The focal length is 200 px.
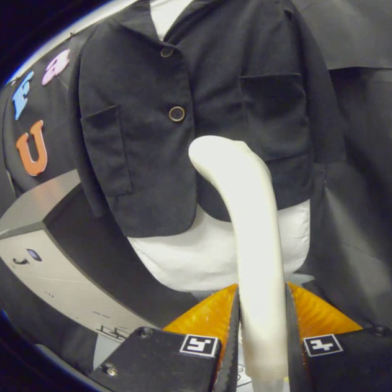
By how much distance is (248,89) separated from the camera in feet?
0.75

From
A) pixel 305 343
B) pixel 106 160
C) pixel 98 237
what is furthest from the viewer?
pixel 98 237

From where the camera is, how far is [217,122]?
0.26 metres

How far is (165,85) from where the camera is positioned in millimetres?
242

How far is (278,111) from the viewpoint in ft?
0.78

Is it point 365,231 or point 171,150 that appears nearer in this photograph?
point 171,150

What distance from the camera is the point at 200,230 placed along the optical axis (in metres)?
0.32

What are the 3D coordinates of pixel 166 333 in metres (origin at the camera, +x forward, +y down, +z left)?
(0.070, 0.069, 0.021)

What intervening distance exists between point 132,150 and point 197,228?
0.17 meters

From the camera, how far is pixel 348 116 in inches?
16.06

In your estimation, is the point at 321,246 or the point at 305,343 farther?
the point at 321,246

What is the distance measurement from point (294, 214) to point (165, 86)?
30.1cm

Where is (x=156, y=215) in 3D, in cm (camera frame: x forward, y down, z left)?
(31.4, 3.4, 6.5)

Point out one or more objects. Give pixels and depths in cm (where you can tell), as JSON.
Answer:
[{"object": "black jacket", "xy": [186, 115], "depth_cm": 25.4}, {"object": "garment steamer", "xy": [251, 226]}, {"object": "white mannequin torso", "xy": [202, 258], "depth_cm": 33.9}, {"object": "grey cabinet", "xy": [50, 252]}]

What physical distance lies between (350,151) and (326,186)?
0.27 metres

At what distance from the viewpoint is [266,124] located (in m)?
0.25

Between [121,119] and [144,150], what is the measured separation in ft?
0.23

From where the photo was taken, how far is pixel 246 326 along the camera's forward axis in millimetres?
91
